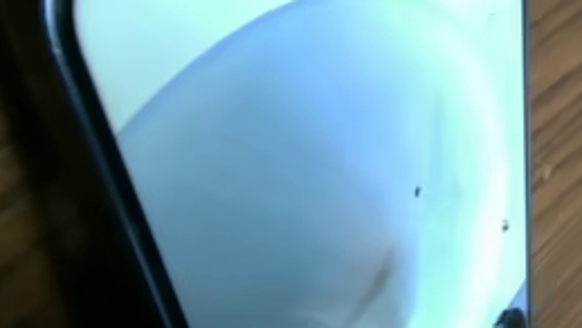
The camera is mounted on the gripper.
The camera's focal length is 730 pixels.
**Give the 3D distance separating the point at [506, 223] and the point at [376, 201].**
I get 3.7 centimetres.

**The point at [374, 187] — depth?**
9.4 centimetres from the camera.

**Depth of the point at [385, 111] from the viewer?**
The camera is 9.0 centimetres from the point at [385, 111].

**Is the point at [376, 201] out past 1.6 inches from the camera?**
Yes

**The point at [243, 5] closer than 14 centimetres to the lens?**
Yes

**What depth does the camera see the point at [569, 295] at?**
Approximately 18.8 centimetres.

